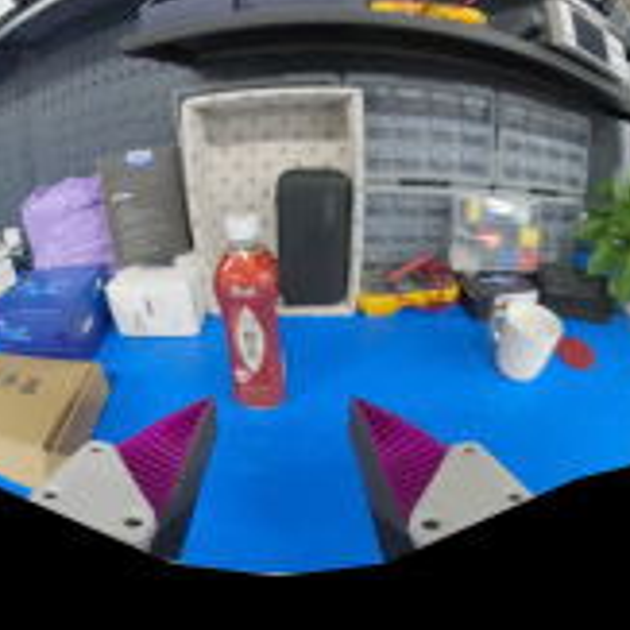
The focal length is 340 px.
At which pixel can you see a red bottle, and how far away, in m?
(249, 326), 0.316 m

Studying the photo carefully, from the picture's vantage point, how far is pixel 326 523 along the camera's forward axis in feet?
0.867

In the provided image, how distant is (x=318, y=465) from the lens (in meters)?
0.323

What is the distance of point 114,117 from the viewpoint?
577mm

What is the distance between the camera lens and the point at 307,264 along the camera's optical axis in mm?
511

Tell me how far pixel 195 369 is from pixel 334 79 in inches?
19.11

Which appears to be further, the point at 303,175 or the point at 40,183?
the point at 40,183

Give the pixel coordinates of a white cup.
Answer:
(527, 338)

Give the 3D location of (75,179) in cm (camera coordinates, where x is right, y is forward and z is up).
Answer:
(-43.8, 46.7, 23.6)

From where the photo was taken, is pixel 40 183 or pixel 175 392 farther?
pixel 40 183

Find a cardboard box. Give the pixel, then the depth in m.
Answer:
(21, 415), 0.250 m

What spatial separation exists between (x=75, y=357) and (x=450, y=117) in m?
0.706

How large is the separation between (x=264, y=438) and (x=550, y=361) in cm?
43.1

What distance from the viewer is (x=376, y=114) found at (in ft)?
1.534

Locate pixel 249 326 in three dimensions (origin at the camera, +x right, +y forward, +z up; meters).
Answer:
(-0.062, 0.316, -0.012)

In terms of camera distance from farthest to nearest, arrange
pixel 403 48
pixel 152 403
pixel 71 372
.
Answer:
pixel 403 48 → pixel 152 403 → pixel 71 372

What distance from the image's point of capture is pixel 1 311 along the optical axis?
0.347 m

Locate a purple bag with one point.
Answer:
(71, 222)

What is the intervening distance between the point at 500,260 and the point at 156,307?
1.944 feet

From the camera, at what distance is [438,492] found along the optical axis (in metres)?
0.080

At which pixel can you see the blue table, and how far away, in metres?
[311,419], 0.378 metres

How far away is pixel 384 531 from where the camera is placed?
8.0 centimetres

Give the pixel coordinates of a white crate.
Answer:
(272, 195)
